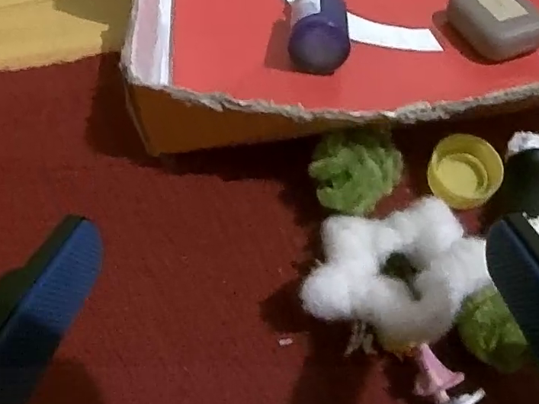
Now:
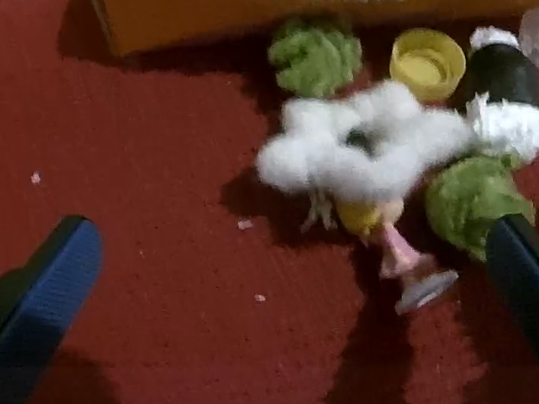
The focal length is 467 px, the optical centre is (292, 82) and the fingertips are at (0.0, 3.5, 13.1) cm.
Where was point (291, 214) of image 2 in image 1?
[333, 339]
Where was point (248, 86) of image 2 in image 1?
[287, 194]
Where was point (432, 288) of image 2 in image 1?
out of view
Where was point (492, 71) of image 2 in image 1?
[528, 182]
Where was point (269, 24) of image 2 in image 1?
[310, 136]
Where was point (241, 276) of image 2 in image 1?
[283, 391]
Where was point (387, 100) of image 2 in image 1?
[426, 219]
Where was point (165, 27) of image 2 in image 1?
[203, 135]
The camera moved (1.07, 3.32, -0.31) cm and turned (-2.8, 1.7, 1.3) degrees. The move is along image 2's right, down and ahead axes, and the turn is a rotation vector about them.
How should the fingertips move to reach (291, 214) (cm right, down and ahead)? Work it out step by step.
Same point in image 1: (333, 339)
Lens distortion: too large to triangulate
Depth ≈ 14.7 cm
Right of the camera = (x − centre x) × depth / focal length = (291 − 292) × 14.7 / 467 = 0.0 cm
Down from the camera = (y − centre y) × depth / focal length = (214 − 82) × 14.7 / 467 = 4.2 cm
From the fingertips = (right, down, depth) − fingertips = (0.0, 4.2, 14.7) − (0.0, 3.5, 13.1) = (0.0, 0.7, 1.6) cm
If I closed now, would that point be between the fingertips? maybe
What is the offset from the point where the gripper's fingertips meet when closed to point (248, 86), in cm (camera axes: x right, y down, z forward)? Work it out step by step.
Same point in image 1: (287, 194)
Lens distortion: small
Without the rotation = (287, 194) rotated by (2.8, -1.7, -1.3) degrees = (276, 170)
Parallax in y = 170 − 86 = 84 px
Pixels from centre = 170 − 82 = 88 px
Depth = (focal length × move down − pixels from centre × move ahead) / parallax = (467 × 3.32 − 88 × (-0.31)) / 84 = (1550.44 − (-27.28)) / 84 = 1577.72 / 84 = 18.8 cm
Right of the camera = (x − centre x) × depth / focal length = (248 − 292) × 18.8 / 467 = -1.8 cm
Down from the camera = (y − centre y) × depth / focal length = (86 − 82) × 18.8 / 467 = 0.2 cm
From the fingertips = (right, down, depth) − fingertips = (-1.8, 0.2, 18.8) − (0.0, 3.5, 13.1) = (-1.8, -3.3, 5.7) cm
If I closed now, would that point be between the fingertips? no
